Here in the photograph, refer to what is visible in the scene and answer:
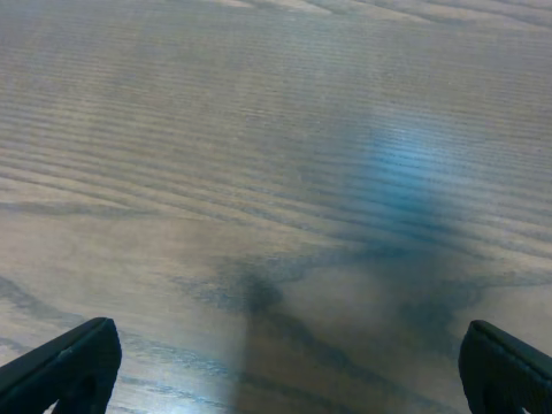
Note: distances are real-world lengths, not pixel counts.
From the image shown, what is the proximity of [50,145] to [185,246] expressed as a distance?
4.74 inches

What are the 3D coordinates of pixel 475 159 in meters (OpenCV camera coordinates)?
(0.119, -0.028, 0.218)

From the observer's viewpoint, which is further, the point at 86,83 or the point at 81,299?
the point at 86,83

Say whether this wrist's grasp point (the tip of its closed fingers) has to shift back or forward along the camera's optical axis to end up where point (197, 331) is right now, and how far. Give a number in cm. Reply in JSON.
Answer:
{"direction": "forward", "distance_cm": 9.2}

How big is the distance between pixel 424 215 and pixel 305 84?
0.117m

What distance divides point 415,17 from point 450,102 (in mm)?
82

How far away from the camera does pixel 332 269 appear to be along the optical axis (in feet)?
0.641

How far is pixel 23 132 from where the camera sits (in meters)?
0.250

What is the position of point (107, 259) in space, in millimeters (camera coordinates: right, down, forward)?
(-92, 29, 207)

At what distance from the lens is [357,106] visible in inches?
9.49

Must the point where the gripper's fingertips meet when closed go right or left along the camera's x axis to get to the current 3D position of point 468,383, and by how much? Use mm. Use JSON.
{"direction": "right", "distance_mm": 45}

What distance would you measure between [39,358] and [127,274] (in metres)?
0.134

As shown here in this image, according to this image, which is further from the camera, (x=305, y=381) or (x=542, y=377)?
(x=305, y=381)

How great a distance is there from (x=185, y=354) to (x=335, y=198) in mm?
114

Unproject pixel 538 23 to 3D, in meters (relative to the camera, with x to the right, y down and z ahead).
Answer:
(0.191, -0.134, 0.264)

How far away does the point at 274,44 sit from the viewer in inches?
10.65

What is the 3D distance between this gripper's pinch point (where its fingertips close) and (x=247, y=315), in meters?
0.097

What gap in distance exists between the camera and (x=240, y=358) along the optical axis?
0.180 m

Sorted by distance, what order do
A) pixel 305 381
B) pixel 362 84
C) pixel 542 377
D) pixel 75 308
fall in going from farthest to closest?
pixel 362 84 > pixel 75 308 > pixel 305 381 > pixel 542 377

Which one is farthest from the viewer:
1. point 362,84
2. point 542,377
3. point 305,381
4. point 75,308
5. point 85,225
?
point 362,84

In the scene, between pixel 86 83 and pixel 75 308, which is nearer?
pixel 75 308

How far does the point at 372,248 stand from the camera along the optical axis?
7.83 inches

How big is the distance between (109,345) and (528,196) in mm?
220

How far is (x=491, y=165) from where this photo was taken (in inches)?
8.50

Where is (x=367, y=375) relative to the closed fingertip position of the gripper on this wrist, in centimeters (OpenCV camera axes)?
(4.1, 4.5, 7.7)

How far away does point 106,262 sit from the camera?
0.675 ft

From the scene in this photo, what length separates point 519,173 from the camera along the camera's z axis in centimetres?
21.3
